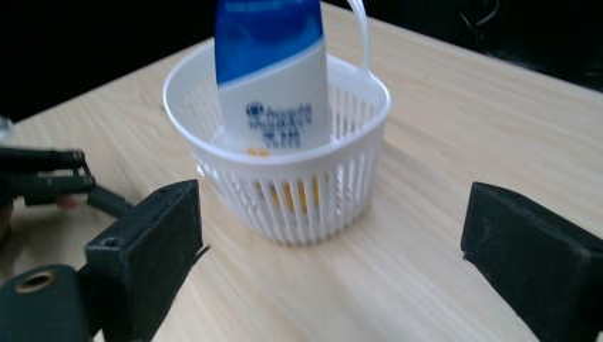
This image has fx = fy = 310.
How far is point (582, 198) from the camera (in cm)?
23.9
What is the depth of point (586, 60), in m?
1.039
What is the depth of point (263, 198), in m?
0.191
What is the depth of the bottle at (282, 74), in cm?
16.9
